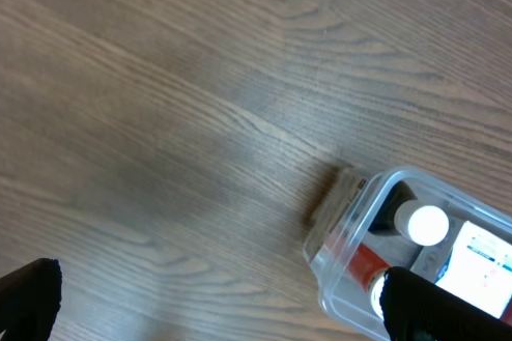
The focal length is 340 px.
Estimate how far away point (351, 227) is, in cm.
25.5
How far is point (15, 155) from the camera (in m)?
0.332
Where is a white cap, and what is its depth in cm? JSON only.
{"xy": [420, 219], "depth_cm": 23.6}
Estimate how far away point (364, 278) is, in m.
0.233
